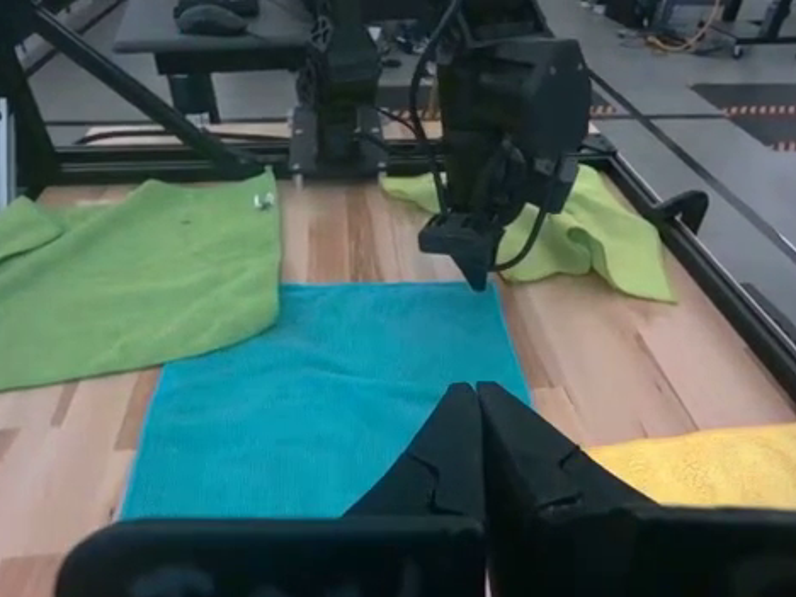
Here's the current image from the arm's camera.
Relative to my fingers, the yellow towel at (773,466) is on my right.
Relative to my fingers, the teal towel at (288,415) is on my left.
Along the gripper's pointing direction, the yellow towel at (773,466) lies ahead of the fingertips by 24.2 centimeters.
The range from the camera to the teal towel at (288,415) is 42.3 centimeters.
